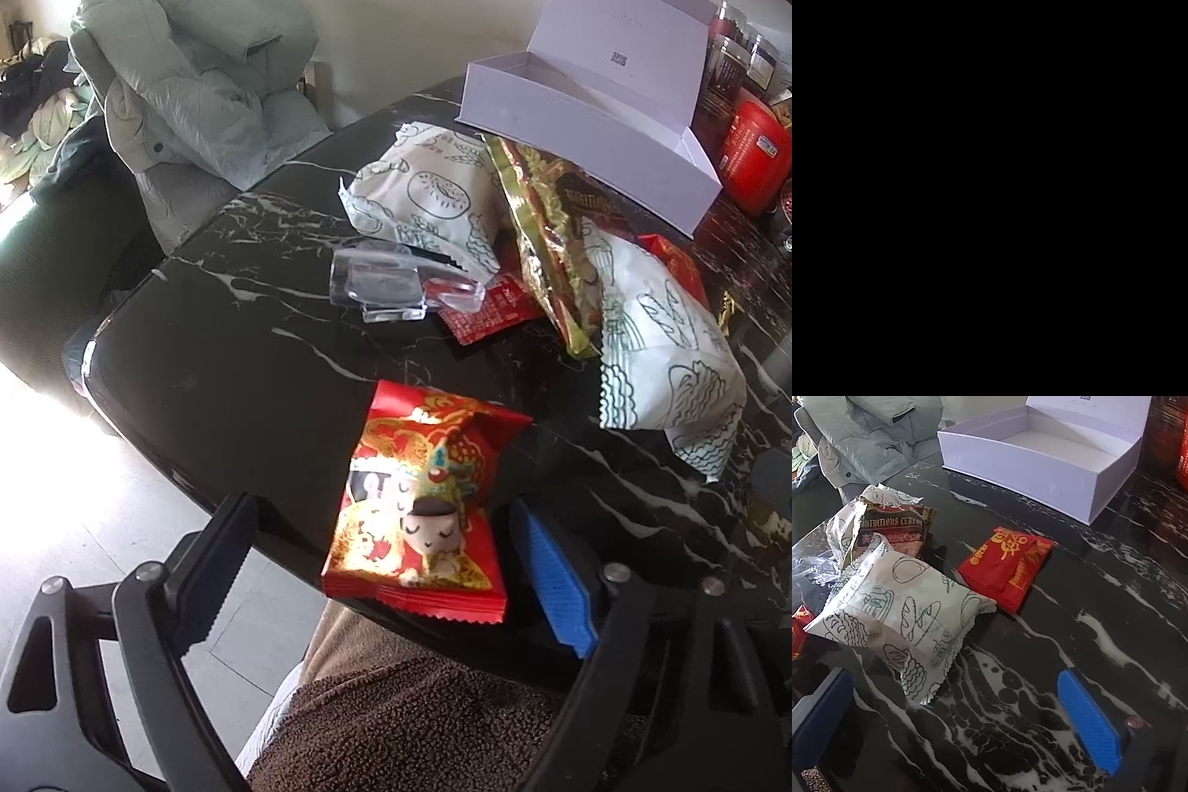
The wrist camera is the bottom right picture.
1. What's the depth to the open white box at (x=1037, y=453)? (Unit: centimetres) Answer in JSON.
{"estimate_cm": 21.0}
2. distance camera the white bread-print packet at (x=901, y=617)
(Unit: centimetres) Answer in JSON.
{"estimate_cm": 12.4}
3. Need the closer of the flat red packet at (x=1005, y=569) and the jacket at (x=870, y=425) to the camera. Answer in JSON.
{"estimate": "flat red packet"}
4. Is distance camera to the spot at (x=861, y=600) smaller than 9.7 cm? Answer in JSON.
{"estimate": false}
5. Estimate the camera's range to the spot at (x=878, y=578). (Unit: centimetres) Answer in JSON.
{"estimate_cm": 13.4}
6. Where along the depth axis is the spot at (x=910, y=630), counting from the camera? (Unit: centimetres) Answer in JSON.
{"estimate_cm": 12.3}
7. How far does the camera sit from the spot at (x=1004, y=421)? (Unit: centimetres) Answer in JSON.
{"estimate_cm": 34.7}
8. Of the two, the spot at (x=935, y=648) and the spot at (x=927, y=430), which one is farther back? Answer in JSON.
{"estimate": "spot at (x=927, y=430)"}
